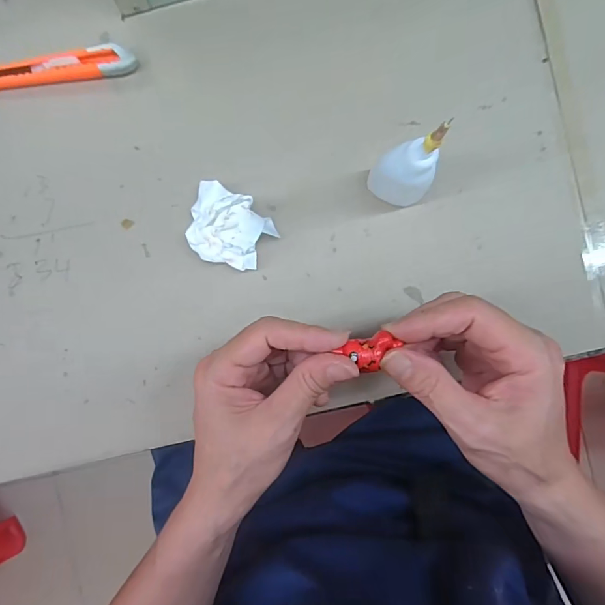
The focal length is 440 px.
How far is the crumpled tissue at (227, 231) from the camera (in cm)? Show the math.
Edge pixels: (191, 208), (279, 237)
Physical size ~ 6.0 cm
Size in pixels = sqrt((279 - 191)**2 + (237 - 208)**2) = 93 px
Distance from the camera = focal length * physical size / size in pixels = 440 * 6.0 / 93 = 28.4 cm
